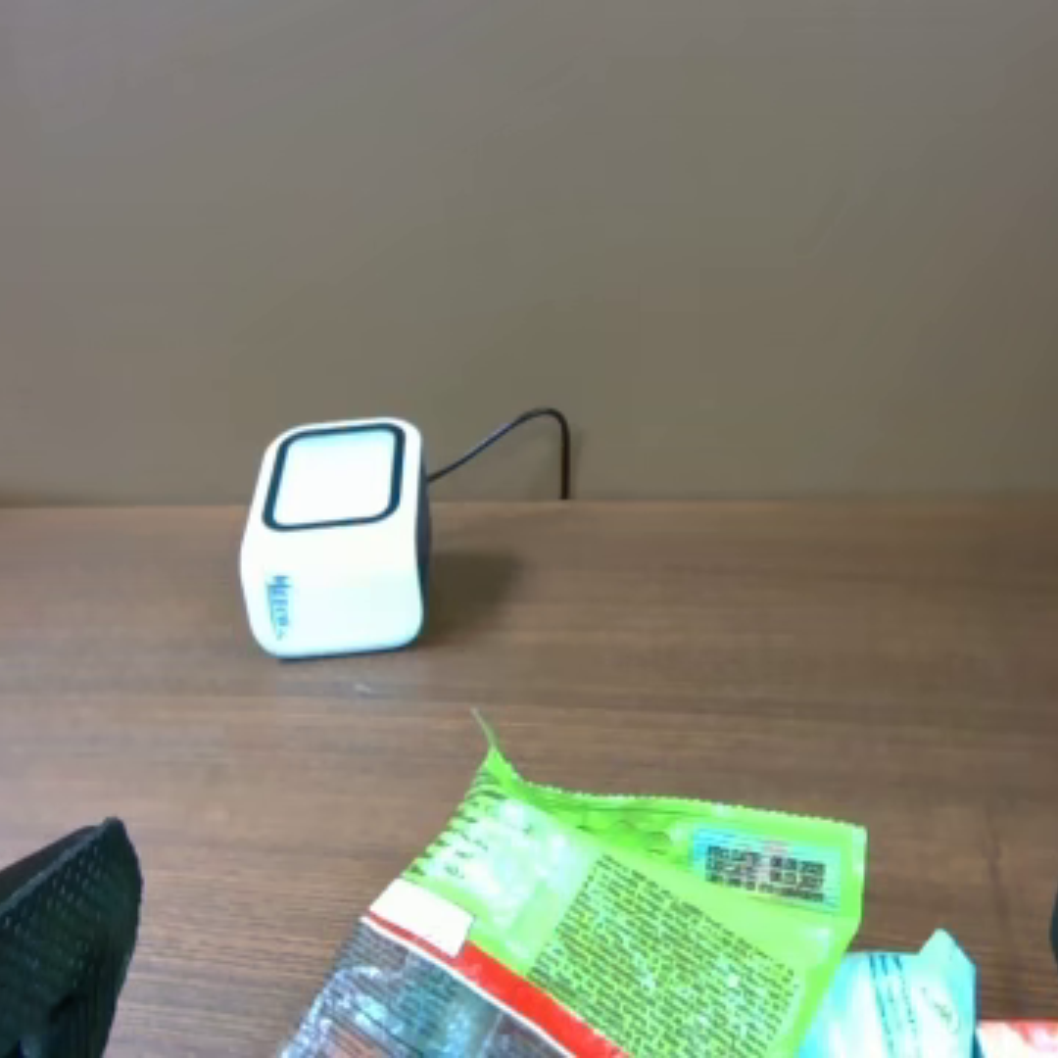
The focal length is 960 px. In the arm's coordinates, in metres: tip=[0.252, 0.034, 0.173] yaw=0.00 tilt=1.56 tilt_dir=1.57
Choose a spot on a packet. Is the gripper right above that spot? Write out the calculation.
Packet: at (601, 924)
Going straight down, the gripper lands: below the image
Gap right in the image ~ -0.009 m
Gap up in the image ~ 0.109 m
Image right, in the arm's axes = (cos(yaw), sin(yaw)) = (cos(0.00), sin(0.00)) = (1.000, 0.000)
Image up, in the arm's axes = (-sin(yaw), cos(yaw)) = (0.000, 1.000)
Move = gap right * image right + gap up * image up = -0.009 * (1.000, 0.000) + 0.109 * (0.000, 1.000) = (-0.009, 0.109) m
New position = tip + move = (0.252, 0.034) + (-0.009, 0.109) = (0.243, 0.143) m
Length of the move = sqrt((-0.009)**2 + 0.109**2) = 0.109 m
Lined up (within 0.02 m)? 0.109 >= 0.02, so no
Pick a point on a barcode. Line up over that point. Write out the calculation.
Barcode: at (759, 871)
Going straight down, the gripper lands: below the image
Gap right in the image ~ 0.033 m
Gap up in the image ~ 0.117 m
Image right, in the arm's axes = (cos(yaw), sin(yaw)) = (cos(0.00), sin(0.00)) = (1.000, 0.000)
Image up, in the arm's axes = (-sin(yaw), cos(yaw)) = (0.000, 1.000)
Move = gap right * image right + gap up * image up = 0.033 * (1.000, 0.000) + 0.117 * (0.000, 1.000) = (0.033, 0.117) m
New position = tip + move = (0.252, 0.034) + (0.033, 0.117) = (0.285, 0.151) m
Length of the move = sqrt(0.033**2 + 0.117**2) = 0.122 m
Lined up before the move (within 0.02 m)? 0.122 >= 0.02, so no
